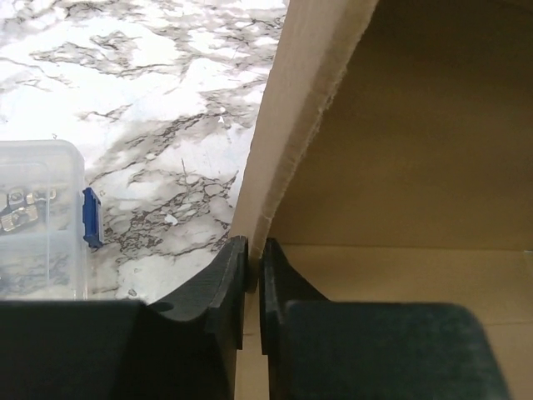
- Along the image's horizontal axis, which side of the jaws does the box near column 389, row 172 fall on?
A) right B) left
- A
- Horizontal direction for moving the box near column 389, row 172 to the blue latch near column 93, row 237? (left/right)
A) left B) right
- A
- To land on the blue latch near column 93, row 237, should the box near column 389, row 172 move up or down on screen?
A) up B) down
- B
